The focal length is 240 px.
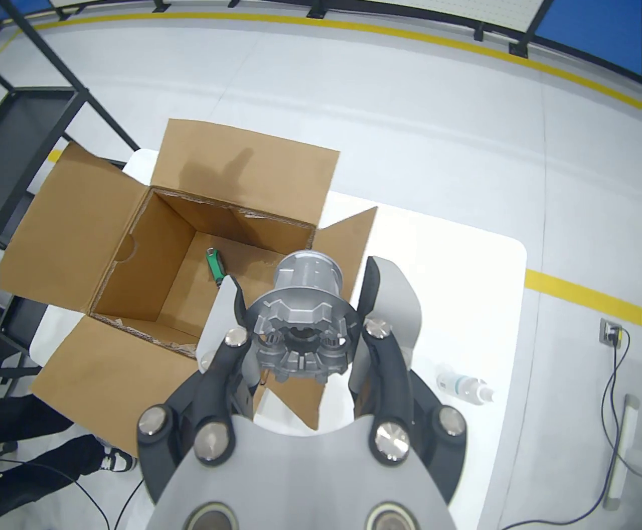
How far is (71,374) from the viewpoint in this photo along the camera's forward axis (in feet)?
0.994

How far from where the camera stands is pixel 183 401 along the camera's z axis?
0.077 metres

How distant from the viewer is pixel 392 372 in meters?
0.073

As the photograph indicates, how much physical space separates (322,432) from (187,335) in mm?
309

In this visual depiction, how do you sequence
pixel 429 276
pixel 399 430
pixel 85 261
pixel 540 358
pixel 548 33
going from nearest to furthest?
pixel 399 430 < pixel 85 261 < pixel 429 276 < pixel 540 358 < pixel 548 33

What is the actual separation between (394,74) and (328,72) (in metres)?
0.445

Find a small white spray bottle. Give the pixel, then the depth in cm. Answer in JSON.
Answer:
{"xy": [462, 385], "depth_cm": 36.4}

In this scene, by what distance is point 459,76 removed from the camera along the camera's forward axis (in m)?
1.512

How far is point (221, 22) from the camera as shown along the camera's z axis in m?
1.830

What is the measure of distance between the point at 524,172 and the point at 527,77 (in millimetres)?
852

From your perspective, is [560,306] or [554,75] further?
[554,75]

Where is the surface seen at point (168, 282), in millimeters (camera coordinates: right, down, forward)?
(-306, 45, 509)

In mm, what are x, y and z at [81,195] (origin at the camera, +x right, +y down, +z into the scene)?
(-350, -101, 348)

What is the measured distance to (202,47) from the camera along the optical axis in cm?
174.4

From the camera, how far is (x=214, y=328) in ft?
0.321

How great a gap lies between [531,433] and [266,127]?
198.7cm

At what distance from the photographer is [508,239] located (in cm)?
49.1

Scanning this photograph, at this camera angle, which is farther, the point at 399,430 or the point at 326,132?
the point at 326,132

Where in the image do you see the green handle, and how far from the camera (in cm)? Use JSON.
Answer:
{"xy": [216, 266], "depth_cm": 49.6}
